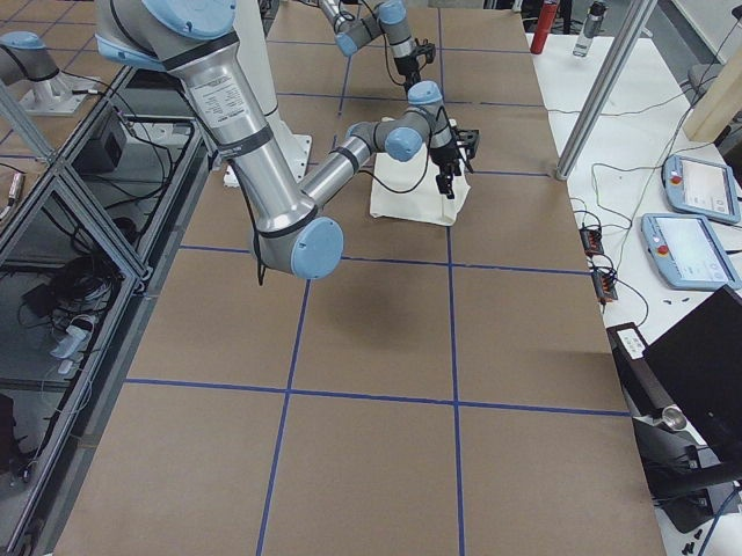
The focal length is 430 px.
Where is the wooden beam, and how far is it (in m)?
(720, 103), 1.583 m
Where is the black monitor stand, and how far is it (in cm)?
(683, 389), 93.1 cm
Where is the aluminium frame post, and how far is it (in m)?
(604, 95), 1.167 m
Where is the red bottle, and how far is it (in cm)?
(545, 21), 197.5 cm
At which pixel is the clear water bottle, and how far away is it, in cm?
(591, 24), 197.7 cm
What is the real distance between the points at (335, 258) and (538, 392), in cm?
60.5
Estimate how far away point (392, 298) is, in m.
1.175
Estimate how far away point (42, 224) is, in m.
2.235
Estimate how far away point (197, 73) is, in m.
0.600
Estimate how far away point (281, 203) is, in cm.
72.7
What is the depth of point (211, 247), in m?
1.268
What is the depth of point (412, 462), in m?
0.933
